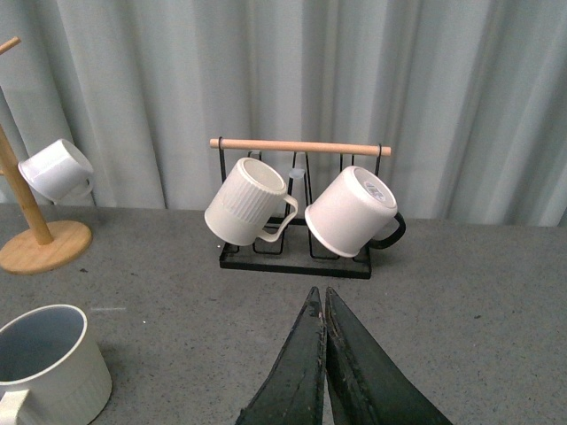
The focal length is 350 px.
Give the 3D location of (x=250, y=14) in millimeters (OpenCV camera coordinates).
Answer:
(-50, -301, 520)

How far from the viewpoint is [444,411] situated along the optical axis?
13.59 inches

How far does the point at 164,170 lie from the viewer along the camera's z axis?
65.7 cm

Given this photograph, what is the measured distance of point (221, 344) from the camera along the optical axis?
1.358 ft

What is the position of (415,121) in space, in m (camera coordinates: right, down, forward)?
(0.222, -0.162, 0.597)

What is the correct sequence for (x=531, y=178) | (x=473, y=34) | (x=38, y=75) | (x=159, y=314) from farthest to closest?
1. (x=531, y=178)
2. (x=38, y=75)
3. (x=473, y=34)
4. (x=159, y=314)

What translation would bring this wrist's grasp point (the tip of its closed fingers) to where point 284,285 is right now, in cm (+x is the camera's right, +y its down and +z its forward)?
(-0.7, 7.5, 40.0)

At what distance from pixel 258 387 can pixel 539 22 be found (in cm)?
60.7

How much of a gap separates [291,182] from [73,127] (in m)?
0.413

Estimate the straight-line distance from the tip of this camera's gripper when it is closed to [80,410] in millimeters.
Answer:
328

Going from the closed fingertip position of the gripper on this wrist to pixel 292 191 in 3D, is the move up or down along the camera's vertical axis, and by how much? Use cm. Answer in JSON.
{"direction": "up", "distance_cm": 5.8}

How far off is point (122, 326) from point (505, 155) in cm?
63.8

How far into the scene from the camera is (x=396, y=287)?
497mm

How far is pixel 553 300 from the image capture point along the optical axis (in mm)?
475

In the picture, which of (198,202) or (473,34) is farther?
(198,202)

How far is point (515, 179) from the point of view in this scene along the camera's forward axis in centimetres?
60.1

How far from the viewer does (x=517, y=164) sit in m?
0.586

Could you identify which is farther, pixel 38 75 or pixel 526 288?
pixel 38 75

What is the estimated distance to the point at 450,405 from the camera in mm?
350

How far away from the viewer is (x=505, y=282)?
50.7 centimetres

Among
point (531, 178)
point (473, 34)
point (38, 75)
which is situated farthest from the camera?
point (531, 178)

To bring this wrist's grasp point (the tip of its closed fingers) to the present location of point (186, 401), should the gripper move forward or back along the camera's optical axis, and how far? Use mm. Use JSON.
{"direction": "forward", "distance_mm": 254}

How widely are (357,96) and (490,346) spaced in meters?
0.401

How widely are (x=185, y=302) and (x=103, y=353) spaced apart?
0.111 meters

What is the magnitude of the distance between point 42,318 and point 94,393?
0.086m

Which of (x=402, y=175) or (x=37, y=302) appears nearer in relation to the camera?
(x=37, y=302)

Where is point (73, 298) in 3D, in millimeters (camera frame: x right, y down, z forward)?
(-288, 112, 477)
